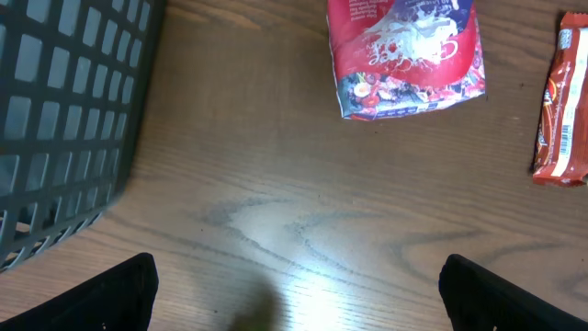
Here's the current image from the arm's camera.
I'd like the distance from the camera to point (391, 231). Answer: 336 mm
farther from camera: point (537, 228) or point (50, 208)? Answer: Point (537, 228)
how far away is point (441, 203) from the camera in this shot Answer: 330 mm
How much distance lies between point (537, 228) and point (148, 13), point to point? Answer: 468 mm
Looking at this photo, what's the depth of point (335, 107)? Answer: 331 mm
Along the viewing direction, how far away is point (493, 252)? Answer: 330 mm
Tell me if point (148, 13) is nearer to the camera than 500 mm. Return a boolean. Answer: True
